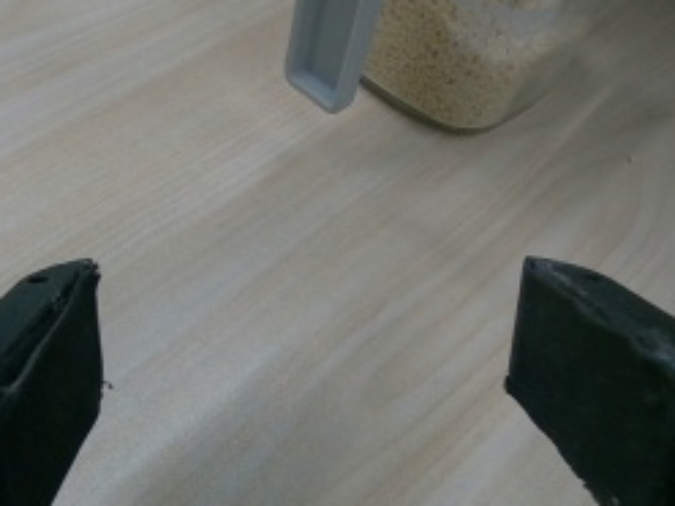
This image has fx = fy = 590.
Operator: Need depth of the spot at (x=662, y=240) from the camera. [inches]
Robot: The spot at (x=662, y=240) has a depth from the camera of 7.5 inches.
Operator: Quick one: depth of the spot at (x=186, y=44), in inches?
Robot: The spot at (x=186, y=44) is at a depth of 8.2 inches.
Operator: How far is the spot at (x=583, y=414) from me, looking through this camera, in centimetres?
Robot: The distance between the lens and the spot at (x=583, y=414) is 8.6 centimetres.
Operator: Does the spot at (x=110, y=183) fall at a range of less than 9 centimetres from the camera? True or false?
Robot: False.
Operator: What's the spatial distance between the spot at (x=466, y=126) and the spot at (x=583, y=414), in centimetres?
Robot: A string stretched from the spot at (x=466, y=126) to the spot at (x=583, y=414) would measure 12.8 centimetres.
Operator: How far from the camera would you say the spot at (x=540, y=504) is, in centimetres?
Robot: The distance from the camera to the spot at (x=540, y=504) is 14.1 centimetres.
